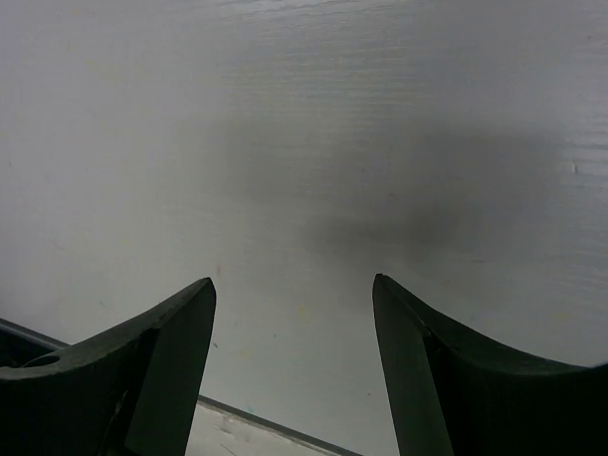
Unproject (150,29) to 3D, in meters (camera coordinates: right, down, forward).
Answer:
(-0.065, -0.084, 0.166)

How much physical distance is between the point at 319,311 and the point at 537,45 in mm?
147

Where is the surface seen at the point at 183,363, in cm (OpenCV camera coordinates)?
(-3.4, 3.9, 11.1)

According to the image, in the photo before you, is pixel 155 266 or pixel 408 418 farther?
pixel 155 266

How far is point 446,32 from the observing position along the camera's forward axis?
121mm

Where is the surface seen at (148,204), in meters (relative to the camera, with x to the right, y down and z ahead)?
(-0.088, -0.013, 0.222)

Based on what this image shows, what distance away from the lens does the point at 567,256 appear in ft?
0.453

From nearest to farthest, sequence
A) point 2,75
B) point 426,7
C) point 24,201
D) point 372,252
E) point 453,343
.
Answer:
1. point 453,343
2. point 426,7
3. point 372,252
4. point 2,75
5. point 24,201

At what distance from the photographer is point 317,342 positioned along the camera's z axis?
0.721ft

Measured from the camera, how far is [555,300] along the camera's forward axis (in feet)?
0.485

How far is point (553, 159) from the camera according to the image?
12.5 centimetres

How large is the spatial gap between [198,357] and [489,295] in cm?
11.6

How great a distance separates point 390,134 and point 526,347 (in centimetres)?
10.8

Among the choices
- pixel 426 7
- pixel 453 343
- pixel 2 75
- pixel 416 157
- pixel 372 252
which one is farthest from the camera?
pixel 2 75

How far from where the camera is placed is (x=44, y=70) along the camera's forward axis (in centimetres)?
20.5

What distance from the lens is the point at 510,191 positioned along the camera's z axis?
13.6cm

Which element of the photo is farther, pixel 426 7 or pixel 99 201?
pixel 99 201

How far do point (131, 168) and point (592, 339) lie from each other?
8.97 inches

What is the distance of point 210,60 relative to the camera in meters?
0.161

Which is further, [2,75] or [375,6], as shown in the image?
[2,75]

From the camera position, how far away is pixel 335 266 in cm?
18.6

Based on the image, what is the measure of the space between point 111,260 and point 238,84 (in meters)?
0.173

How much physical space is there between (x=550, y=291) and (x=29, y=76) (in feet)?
0.893
